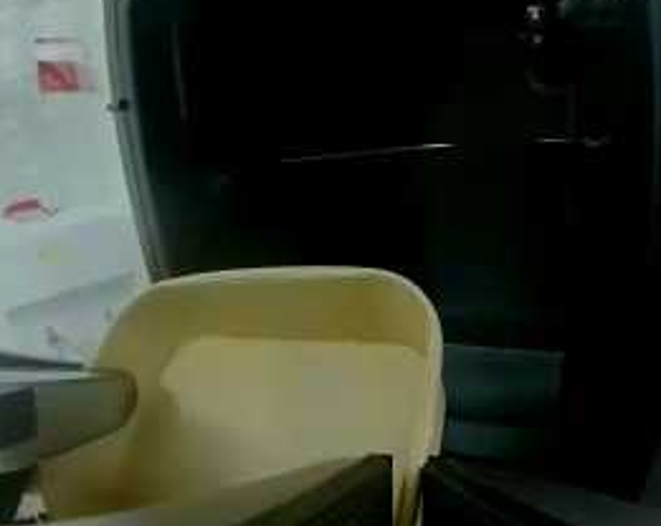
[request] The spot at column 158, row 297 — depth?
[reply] 17.6 cm
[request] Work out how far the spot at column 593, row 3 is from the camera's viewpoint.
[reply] 13.8 cm
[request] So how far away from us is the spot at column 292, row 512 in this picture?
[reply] 7.4 cm
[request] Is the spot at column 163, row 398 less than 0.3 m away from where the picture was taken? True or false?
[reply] true
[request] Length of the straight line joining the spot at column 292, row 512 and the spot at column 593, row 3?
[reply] 23.6 cm
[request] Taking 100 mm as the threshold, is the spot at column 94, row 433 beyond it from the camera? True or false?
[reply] true
